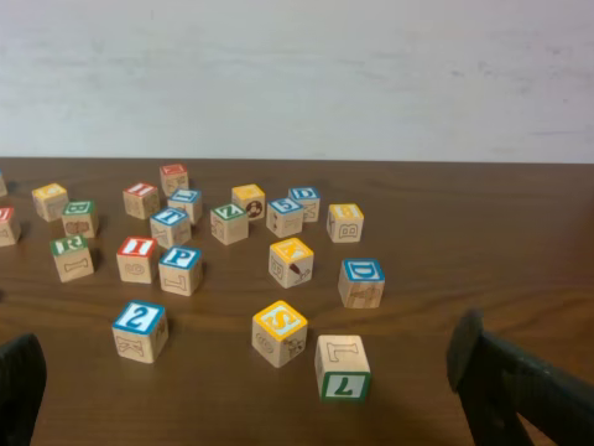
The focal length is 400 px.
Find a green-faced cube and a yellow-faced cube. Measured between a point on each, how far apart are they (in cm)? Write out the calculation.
Green-faced cube: pixel (340, 358), depth ~ 25.9 cm
Yellow-faced cube: pixel (277, 322), depth ~ 28.2 cm
Gap in the image plane ~ 4.3 cm
Depth gap = 28.2 - 25.9 = 2.3 cm
Total distance = sqrt(gap in the image plane**2 + depth gap**2) = sqrt(4.3**2 + 2.3**2) = 4.9 cm
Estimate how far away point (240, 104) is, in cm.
57.1
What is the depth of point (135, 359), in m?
0.294
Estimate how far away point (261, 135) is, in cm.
59.5
